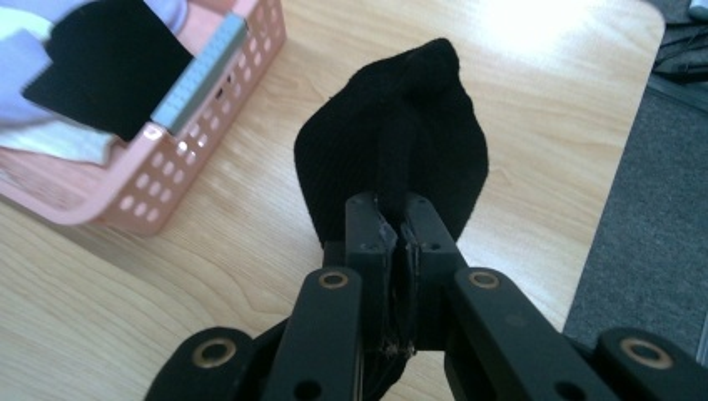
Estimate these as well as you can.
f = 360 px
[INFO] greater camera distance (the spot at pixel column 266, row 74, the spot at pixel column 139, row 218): the spot at pixel column 266, row 74
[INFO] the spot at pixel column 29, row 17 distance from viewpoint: 30.2 centimeters
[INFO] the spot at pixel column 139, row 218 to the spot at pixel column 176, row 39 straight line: 15.3 centimeters
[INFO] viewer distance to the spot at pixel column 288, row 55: 29.8 centimeters
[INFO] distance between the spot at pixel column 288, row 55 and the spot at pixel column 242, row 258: 16.7 centimeters
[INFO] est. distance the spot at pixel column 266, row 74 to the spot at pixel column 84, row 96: 13.4 centimeters
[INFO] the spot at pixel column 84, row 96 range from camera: 26.8 centimeters
